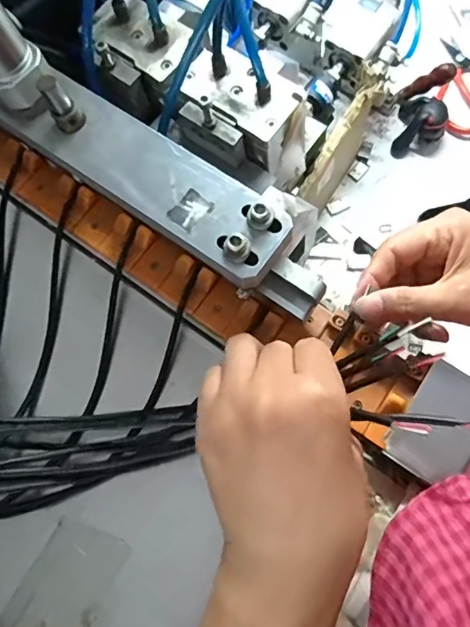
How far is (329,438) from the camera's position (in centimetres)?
19.6

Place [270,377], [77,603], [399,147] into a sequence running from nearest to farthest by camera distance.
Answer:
1. [270,377]
2. [77,603]
3. [399,147]

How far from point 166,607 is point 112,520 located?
54mm

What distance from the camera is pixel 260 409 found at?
20.4cm

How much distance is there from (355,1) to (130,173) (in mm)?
463

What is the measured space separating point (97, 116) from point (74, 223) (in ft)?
0.32

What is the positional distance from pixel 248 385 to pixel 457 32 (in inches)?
19.42

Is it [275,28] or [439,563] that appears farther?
[275,28]

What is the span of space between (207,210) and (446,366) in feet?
0.52

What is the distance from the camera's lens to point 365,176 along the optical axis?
0.46 meters

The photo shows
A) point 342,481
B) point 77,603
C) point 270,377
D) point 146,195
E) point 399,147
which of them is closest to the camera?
point 342,481

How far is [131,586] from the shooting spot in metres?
0.29

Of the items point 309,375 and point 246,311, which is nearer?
point 309,375

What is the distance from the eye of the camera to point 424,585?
0.20m

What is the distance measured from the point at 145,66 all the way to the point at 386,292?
0.645 ft

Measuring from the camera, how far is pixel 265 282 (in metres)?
0.28

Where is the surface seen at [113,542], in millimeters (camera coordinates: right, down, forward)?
(-66, 125, 292)

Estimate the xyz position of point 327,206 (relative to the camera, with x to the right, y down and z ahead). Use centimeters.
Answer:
(8.8, -10.2, 45.8)

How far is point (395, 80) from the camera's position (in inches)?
23.03

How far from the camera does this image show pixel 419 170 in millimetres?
463

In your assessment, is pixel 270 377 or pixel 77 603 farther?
pixel 77 603

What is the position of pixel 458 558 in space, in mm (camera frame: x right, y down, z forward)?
(95, 103, 210)

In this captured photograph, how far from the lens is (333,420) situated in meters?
0.20
